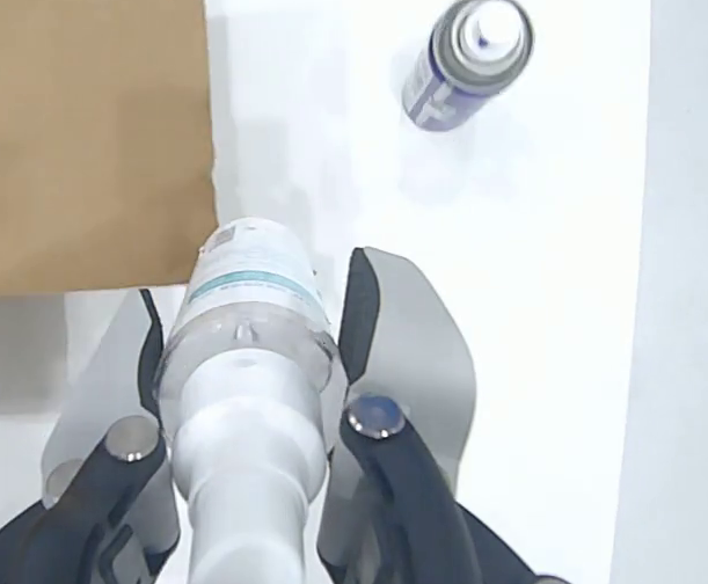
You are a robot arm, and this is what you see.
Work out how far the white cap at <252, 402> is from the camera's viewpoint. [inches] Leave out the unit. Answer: 3.3
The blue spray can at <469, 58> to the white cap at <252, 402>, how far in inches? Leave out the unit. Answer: 8.5
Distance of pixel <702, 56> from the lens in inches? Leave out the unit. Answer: 36.2
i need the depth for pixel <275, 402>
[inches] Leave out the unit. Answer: 3.3
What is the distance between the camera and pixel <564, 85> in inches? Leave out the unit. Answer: 13.9
